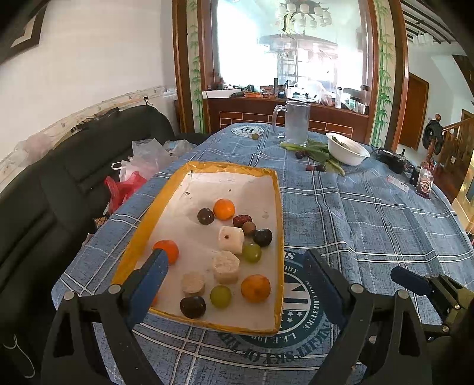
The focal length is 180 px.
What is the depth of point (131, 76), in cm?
100.7
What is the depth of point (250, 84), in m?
1.266
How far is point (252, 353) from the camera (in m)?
0.136
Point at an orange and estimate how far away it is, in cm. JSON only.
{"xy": [224, 209], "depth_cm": 28.8}
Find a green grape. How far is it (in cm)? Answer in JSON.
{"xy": [221, 296], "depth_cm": 17.7}
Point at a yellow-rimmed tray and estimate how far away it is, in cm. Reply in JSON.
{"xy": [195, 187], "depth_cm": 36.7}
